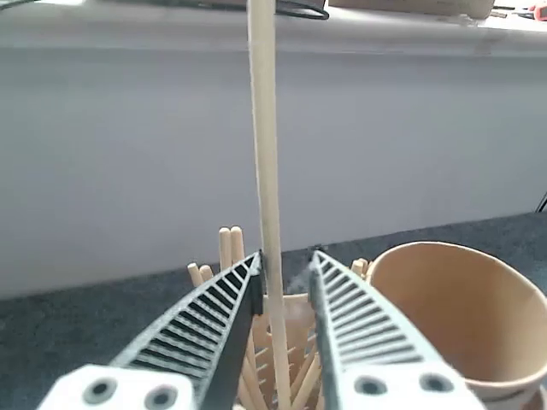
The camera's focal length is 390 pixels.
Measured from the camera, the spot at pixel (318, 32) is 12.5 inches away.
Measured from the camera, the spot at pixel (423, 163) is 19.0 inches away.
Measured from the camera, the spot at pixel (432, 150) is 18.8 inches away.
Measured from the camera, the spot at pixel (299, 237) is 18.8 inches away.
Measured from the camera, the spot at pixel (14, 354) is 13.1 inches away.
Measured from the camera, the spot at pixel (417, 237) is 20.7 inches away.
